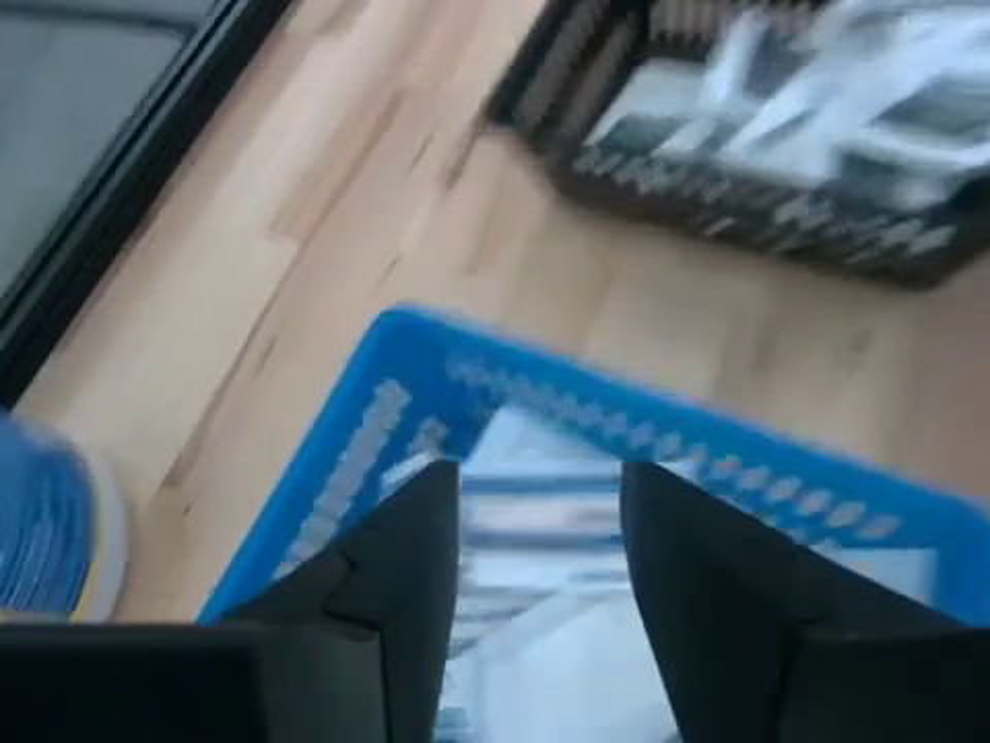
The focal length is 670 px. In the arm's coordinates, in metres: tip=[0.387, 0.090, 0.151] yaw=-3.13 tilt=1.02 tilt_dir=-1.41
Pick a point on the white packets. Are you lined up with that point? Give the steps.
White packets: pixel (529, 506)
Where the gripper would land if lowered straight down: (601, 641)
Gap right in the picture ~ -0.016 m
Gap up in the picture ~ 0.035 m
Picture right, in the arm's axes = (cos(yaw), sin(yaw)) = (cos(-3.13), sin(-3.13)) = (-1.000, -0.012)
Picture up, in the arm's axes = (-sin(yaw), cos(yaw)) = (0.012, -1.000)
Move = gap right * picture right + gap up * picture up = -0.016 * (-1.000, -0.012) + 0.035 * (0.012, -1.000) = (0.016, -0.035) m
New position = tip + move = (0.387, 0.090) + (0.016, -0.035) = (0.403, 0.055) m
Length of the move = sqrt(0.016**2 + (-0.035)**2) = 0.038 m
Lined up (within 0.02 m)? 0.038 >= 0.02, so no
